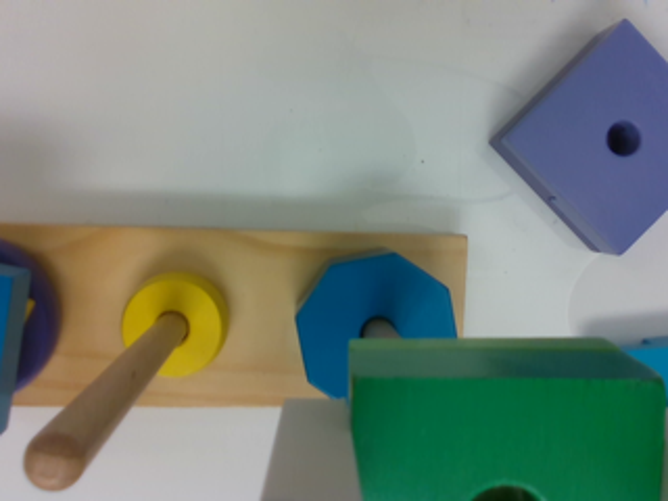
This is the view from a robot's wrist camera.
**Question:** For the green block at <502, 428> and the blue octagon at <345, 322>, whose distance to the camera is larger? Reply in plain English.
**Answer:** The blue octagon is the farther one.

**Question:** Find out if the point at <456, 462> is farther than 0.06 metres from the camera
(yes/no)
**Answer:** Yes

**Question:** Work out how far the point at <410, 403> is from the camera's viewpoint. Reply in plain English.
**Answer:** 0.126 metres.

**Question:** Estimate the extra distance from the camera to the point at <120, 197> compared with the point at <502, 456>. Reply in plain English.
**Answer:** I'd say 0.192 metres.

